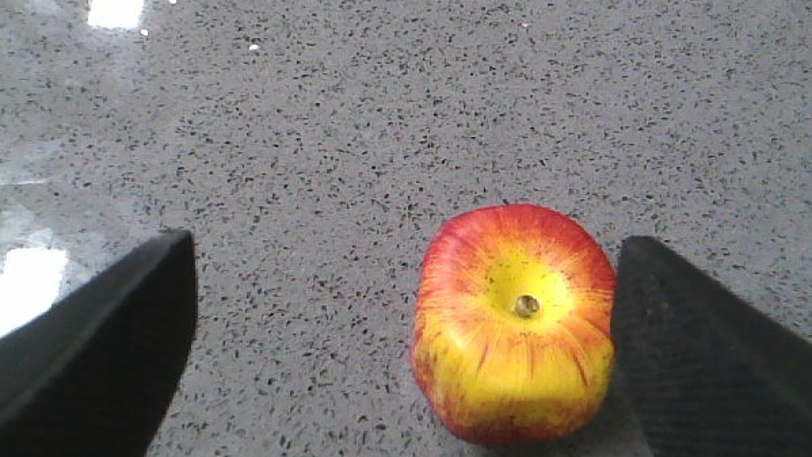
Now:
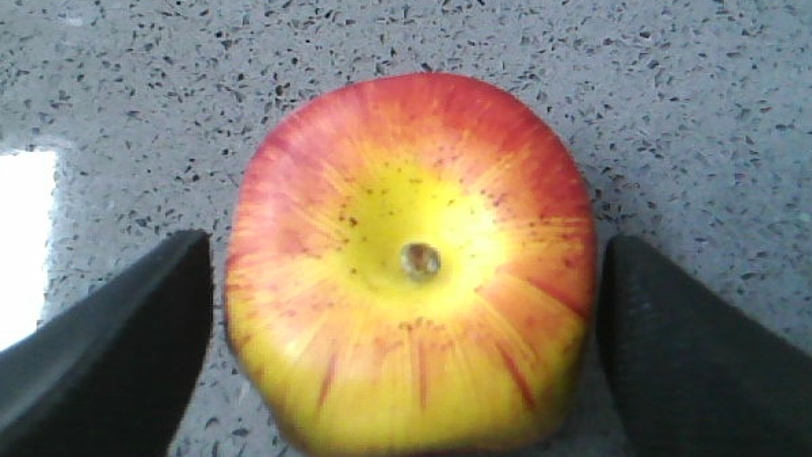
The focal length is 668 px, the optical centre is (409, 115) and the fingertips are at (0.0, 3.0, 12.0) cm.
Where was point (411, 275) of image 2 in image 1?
[523, 311]
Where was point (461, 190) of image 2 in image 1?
[550, 269]
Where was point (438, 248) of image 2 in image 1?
[537, 299]
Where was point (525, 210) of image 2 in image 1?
[584, 283]
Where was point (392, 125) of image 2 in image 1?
[513, 230]
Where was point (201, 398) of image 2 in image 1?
[357, 401]
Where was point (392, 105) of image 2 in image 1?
[513, 220]
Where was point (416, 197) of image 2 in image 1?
[525, 271]
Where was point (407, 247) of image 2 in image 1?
[521, 296]
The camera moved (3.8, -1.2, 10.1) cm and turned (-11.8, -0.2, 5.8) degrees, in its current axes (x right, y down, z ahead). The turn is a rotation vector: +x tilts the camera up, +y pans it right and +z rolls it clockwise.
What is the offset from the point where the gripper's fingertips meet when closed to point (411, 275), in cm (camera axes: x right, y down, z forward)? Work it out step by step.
Match in image 1: (523, 311)
Lens distortion: small
Corrected for the turn = (523, 311) rotated by (11.8, 0.2, -5.8) degrees = (533, 156)
Disparity in x = 533 - 411 = 122 px
Pixels from centre = 533 - 409 = 124 px
Depth = (focal length · move right - pixels from centre · move ahead) / disparity = (668 · 3.8 - 124 · 10.1) / 122 = (2538.4 - 1252.4) / 122 = 1286 / 122 = 10.5 cm
Right of the camera = (x - centre x) · depth / focal length = (411 - 409) · 10.5 / 668 = 0.0 cm
Down from the camera = (y - centre y) · depth / focal length = (275 - 115) · 10.5 / 668 = 2.5 cm
Offset = (right, down, depth) - fingertips = (0.0, 2.5, 10.5) - (0.0, 3.0, 12.0) = (0.0, -0.5, -1.5) cm
Would closing now pinch that exact spot? yes
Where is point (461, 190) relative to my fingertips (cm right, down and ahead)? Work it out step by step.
Match in image 1: (550, 269)
Lens distortion: small
Corrected for the turn = (550, 269) rotated by (11.8, 0.2, -5.8) degrees = (557, 114)
Disparity in x = 557 - 461 = 96 px
Pixels from centre = 557 - 409 = 148 px
Depth = (focal length · move right - pixels from centre · move ahead) / disparity = (668 · 3.8 - 148 · 10.1) / 96 = (2538.4 - 1494.8) / 96 = 1043.6 / 96 = 10.9 cm
Right of the camera = (x - centre x) · depth / focal length = (461 - 409) · 10.9 / 668 = 0.8 cm
Down from the camera = (y - centre y) · depth / focal length = (190 - 115) · 10.9 / 668 = 1.2 cm
Offset = (right, down, depth) - fingertips = (0.8, 1.2, 10.9) - (0.0, 3.0, 12.0) = (0.8, -1.8, -1.1) cm
Would closing now pinch that exact spot? no
